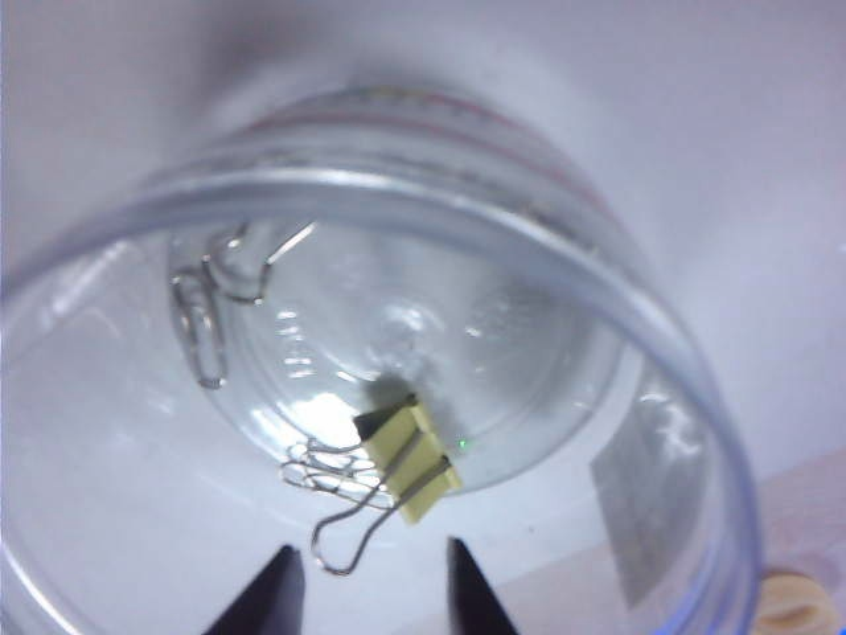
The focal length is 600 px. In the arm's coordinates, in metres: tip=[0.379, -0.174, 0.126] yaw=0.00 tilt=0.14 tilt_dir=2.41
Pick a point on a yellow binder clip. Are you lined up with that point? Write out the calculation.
Yellow binder clip: pixel (409, 458)
Going straight down, the gripper lands at: (414, 410)
Error right in the image ≈ 0.000 m
Error up in the image ≈ -0.012 m
Image right, in the arm's axes = (cos(yaw), sin(yaw)) = (cos(0.00), sin(0.00)) = (1.000, 0.000)
Image up, in the arm's axes = (-sin(yaw), cos(yaw)) = (0.000, 1.000)
Move = error right * image right + error up * image up = 0.000 * (1.000, 0.000) + (-0.012) * (0.000, 1.000) = (0.000, -0.012) m
New position = tip + move = (0.379, -0.174) + (0.000, -0.012) = (0.379, -0.186) m
Length of the move = sqrt(0.000^2 + (-0.012)^2) = 0.012 m
Lined up (within 0.02 m)? 0.012 < 0.02, so yes
